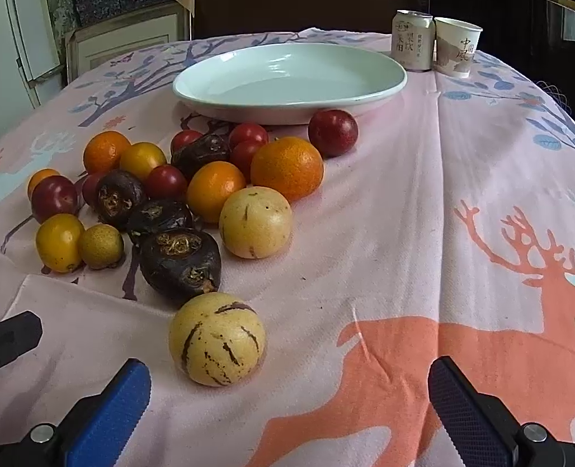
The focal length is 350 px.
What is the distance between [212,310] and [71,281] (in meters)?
0.126

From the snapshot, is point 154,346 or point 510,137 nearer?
point 154,346

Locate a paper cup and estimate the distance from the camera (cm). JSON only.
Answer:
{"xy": [456, 46], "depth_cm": 39.4}

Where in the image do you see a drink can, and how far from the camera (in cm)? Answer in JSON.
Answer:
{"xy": [412, 39], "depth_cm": 41.2}

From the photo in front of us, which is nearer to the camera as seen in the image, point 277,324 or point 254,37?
point 277,324

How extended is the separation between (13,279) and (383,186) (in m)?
0.279

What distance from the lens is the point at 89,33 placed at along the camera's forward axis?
3.732 ft

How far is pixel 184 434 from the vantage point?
11.8 centimetres

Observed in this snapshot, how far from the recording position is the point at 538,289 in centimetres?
16.1

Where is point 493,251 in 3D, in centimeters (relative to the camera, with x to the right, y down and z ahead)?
(12.6, 0.9, 18.4)

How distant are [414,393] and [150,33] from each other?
145.1 cm

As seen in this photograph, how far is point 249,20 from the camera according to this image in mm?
1107

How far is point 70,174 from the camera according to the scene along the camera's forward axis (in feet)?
0.956

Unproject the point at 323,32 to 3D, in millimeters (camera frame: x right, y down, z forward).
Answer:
(71, -414, 621)

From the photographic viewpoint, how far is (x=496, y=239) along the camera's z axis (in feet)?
0.630

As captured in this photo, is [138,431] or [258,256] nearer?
[138,431]

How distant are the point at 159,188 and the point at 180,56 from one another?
0.472 m

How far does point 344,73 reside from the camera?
1.316 feet

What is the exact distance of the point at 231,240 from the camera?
0.182 meters
